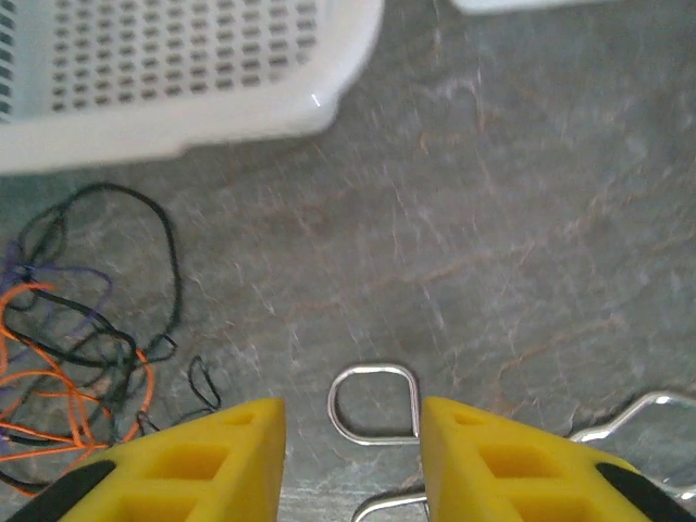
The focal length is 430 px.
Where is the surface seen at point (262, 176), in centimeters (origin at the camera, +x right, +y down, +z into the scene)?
(-5.0, -4.5, 23.6)

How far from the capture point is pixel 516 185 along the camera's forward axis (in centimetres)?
21.1

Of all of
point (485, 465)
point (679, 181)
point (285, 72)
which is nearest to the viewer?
point (485, 465)

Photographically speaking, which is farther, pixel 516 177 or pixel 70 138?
pixel 516 177

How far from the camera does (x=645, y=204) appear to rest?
7.88 inches

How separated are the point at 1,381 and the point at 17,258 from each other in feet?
0.241

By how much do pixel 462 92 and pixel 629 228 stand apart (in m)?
0.105

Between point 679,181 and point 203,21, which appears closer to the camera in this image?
point 679,181

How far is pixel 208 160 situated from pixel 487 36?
0.544 ft

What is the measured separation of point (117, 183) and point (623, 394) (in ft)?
0.959

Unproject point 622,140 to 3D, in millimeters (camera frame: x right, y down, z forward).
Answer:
(131, -57, 204)

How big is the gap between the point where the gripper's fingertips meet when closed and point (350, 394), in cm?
12.9

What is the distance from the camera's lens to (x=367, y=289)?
0.220m

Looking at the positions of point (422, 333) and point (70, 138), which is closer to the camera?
point (70, 138)

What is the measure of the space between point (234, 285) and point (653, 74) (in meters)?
0.237

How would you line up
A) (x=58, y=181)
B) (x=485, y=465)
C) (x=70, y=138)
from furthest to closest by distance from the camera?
(x=58, y=181) > (x=70, y=138) > (x=485, y=465)

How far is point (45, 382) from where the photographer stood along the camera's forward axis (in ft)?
0.819

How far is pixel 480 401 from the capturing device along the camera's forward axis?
206mm

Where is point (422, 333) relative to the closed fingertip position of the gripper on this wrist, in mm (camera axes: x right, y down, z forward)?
(35, 3, 120)

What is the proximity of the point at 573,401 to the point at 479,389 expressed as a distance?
0.142 feet

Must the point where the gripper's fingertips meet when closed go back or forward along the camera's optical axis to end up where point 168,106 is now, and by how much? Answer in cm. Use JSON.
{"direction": "forward", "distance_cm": 4.1}

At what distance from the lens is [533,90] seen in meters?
0.214

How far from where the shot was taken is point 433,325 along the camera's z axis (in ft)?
0.699

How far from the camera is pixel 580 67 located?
0.690 ft

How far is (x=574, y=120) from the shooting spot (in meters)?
0.209

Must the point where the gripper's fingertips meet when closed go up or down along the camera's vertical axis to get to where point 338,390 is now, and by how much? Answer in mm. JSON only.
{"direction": "down", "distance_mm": 33}

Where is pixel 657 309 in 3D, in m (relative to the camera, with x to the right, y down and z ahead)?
(0.142, 0.024, 0.196)
